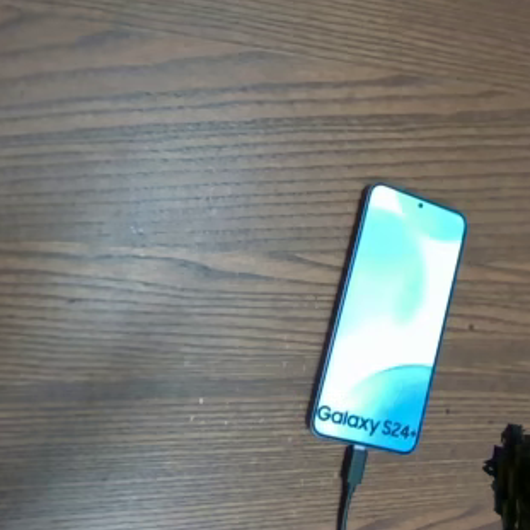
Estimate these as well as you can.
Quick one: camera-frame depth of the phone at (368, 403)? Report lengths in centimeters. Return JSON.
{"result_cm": 33.2}

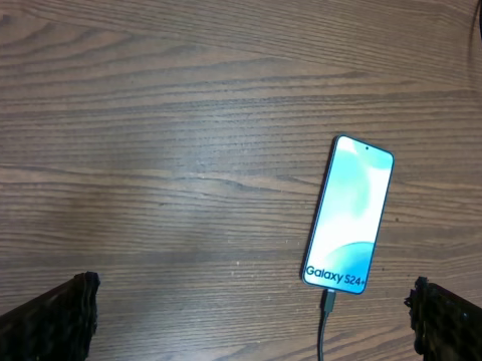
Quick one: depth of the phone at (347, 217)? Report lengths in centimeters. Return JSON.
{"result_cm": 33.9}

